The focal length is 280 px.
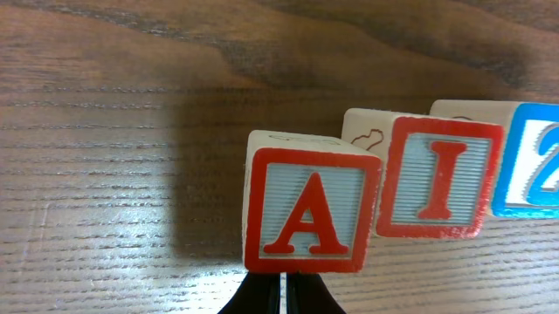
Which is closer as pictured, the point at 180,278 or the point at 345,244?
the point at 345,244

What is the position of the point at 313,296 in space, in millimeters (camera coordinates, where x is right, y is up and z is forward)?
(7, -30, 60)

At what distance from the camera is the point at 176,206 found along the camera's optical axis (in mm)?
90

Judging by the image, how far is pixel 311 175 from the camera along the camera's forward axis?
0.061 meters

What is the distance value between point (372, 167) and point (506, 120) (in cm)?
3.6

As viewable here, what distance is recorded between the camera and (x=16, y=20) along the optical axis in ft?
0.241

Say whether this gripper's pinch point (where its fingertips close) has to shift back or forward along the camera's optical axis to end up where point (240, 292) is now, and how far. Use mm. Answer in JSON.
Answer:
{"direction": "back", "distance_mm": 34}

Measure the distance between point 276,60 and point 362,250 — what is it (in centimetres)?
5.8

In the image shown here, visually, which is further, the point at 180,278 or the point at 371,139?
the point at 180,278

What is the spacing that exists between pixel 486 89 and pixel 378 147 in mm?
60

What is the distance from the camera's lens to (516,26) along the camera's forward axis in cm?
9.3

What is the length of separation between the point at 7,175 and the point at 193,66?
0.062 m

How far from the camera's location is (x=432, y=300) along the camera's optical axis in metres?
0.113

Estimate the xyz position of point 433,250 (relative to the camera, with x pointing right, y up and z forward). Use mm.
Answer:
(58, -36, 107)

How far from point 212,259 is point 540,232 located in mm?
129

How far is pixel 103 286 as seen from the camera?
9.2cm

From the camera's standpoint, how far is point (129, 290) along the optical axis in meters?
0.094

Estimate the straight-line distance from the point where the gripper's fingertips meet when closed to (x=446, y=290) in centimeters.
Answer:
7.2

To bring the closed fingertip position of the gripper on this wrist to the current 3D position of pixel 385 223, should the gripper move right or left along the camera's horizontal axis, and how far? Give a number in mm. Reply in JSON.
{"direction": "right", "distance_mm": 25}

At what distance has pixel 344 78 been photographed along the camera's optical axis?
0.089 metres

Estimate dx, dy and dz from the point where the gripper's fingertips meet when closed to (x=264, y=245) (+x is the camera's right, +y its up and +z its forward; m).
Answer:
(-0.003, 0.014, -0.032)

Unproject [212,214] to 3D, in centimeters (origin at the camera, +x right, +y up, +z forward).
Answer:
(-2.2, -1.8, 9.2)

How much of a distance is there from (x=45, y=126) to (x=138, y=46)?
1.38 inches

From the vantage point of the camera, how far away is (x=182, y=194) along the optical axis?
8.9 centimetres

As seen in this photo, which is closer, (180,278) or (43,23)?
(43,23)
